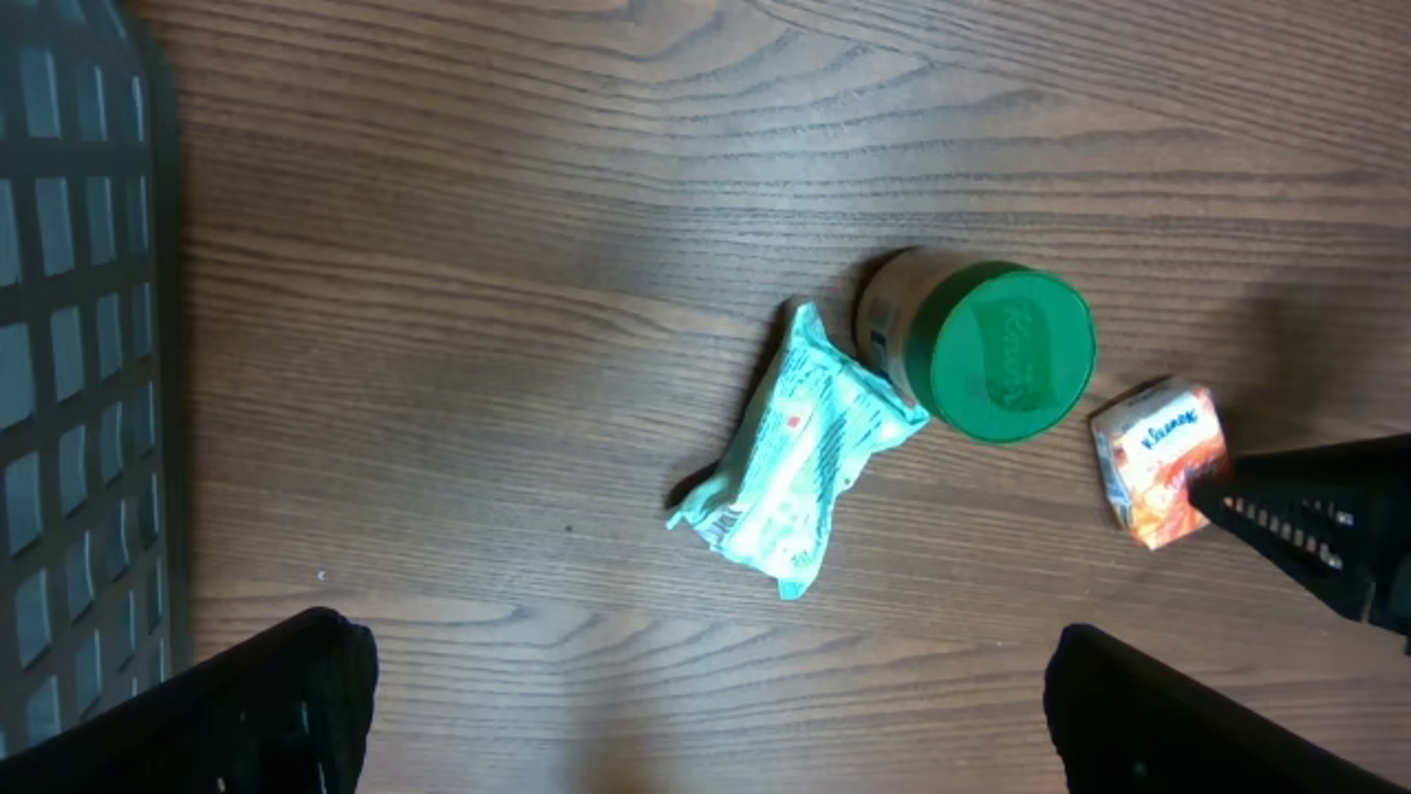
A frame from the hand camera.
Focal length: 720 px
Input: Measuring sideways from the grey basket near [95, 627], which edge of the frame, right or left, could a ruler reach in the shortest distance?
1: right 2: left
Output: 2: left
Input: Which side of the image centre has room free of the grey basket near [95, 627], right or left?
1: right 2: left
Output: 1: right
